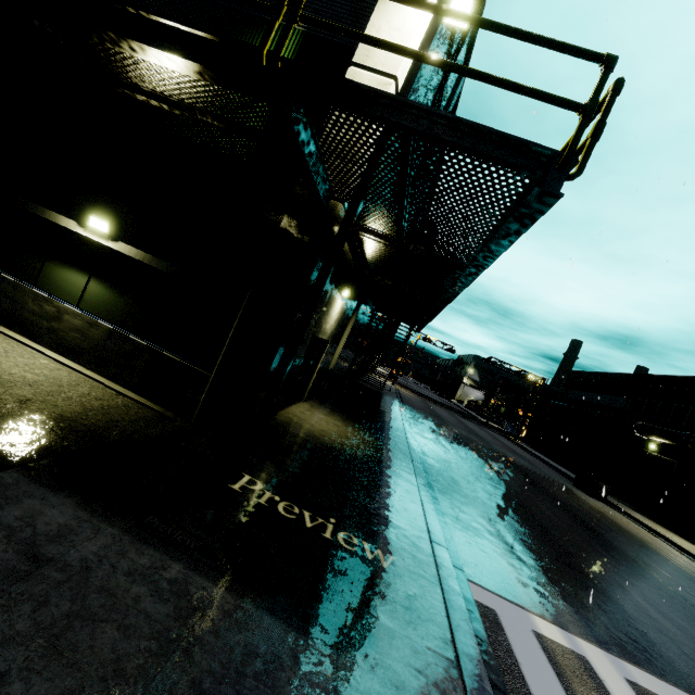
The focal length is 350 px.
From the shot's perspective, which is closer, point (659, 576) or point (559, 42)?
point (559, 42)

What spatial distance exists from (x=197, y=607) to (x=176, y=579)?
1.13 ft

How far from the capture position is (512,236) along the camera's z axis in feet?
14.3

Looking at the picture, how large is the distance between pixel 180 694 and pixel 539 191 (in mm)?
4915

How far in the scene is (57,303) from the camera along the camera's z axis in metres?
7.31

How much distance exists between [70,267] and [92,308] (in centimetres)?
106

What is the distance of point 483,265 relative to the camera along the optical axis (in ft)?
18.7

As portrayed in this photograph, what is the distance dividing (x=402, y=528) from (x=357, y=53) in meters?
8.76

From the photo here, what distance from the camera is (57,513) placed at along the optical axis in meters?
3.29

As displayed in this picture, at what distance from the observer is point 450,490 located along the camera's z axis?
10719 millimetres

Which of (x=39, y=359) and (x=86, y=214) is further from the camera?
(x=86, y=214)

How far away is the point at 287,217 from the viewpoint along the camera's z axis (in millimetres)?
6574

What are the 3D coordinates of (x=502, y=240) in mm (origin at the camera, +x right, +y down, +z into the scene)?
(2044, -1413, 4590)

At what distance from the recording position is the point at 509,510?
37.3ft

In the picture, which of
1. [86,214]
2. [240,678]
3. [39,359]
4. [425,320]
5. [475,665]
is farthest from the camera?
[425,320]

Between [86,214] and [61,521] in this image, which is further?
[86,214]

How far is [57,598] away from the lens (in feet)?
8.40

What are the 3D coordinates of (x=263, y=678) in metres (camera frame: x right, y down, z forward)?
(-0.64, 2.52, 2.65)

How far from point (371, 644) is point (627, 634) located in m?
6.38

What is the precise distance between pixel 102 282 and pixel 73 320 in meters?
0.98

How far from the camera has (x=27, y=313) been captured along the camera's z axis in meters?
7.39

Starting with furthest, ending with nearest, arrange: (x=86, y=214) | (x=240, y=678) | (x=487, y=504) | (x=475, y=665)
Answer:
(x=487, y=504)
(x=86, y=214)
(x=475, y=665)
(x=240, y=678)

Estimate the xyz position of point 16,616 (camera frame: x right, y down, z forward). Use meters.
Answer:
(-2.23, 1.81, 2.35)
